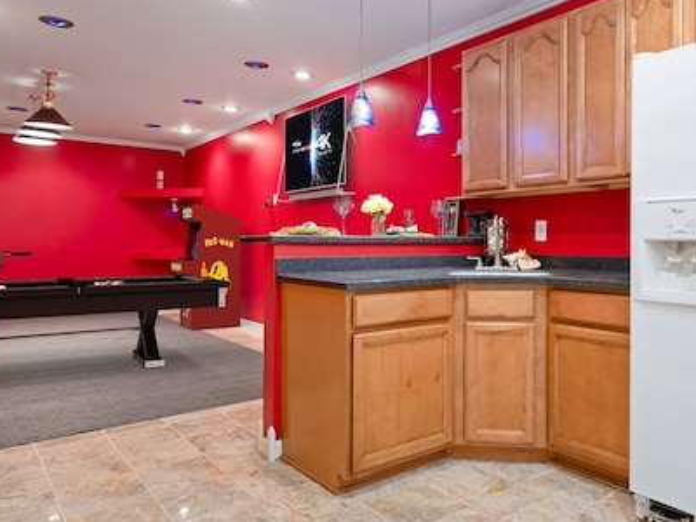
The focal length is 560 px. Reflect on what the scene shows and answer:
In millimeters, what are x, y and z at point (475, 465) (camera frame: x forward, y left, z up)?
(2706, -630, -998)

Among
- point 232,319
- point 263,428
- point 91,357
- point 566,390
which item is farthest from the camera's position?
point 232,319

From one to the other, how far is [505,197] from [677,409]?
190cm

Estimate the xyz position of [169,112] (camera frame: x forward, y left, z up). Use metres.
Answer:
(7.22, 2.12, 1.81)

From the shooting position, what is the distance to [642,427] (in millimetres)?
2041

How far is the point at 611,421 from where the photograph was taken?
2.35 m

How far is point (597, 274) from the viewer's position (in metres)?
2.92

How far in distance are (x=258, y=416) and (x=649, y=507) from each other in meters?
2.37

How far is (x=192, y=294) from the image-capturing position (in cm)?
494

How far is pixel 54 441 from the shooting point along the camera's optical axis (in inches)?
132

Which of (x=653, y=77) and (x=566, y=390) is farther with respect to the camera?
(x=566, y=390)

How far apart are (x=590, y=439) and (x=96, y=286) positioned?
3644 mm

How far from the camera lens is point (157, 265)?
368 inches

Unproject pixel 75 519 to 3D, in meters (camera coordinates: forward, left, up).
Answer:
(2.40, 1.04, -1.01)

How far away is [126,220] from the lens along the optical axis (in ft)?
30.6

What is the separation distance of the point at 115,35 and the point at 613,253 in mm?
3970

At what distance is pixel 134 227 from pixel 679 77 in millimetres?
8717

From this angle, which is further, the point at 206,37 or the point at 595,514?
the point at 206,37

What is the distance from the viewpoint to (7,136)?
8.56 meters

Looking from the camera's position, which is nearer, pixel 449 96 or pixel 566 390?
pixel 566 390

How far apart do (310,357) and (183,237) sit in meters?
7.49

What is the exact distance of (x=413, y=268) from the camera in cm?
316

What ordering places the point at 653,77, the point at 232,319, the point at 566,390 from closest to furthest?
the point at 653,77, the point at 566,390, the point at 232,319
